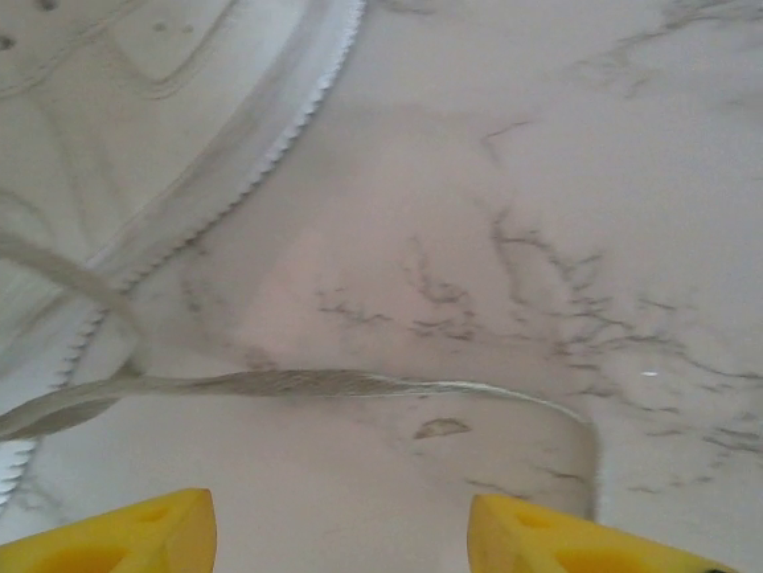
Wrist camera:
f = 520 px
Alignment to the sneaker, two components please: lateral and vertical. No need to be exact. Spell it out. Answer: Sixty-one millimetres to the left and sixty-one millimetres up.
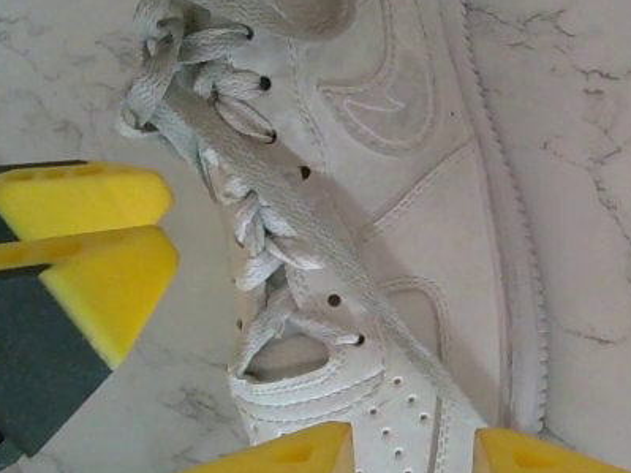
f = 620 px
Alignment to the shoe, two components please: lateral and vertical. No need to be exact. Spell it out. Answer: Thirty millimetres to the left and thirty-six millimetres up.
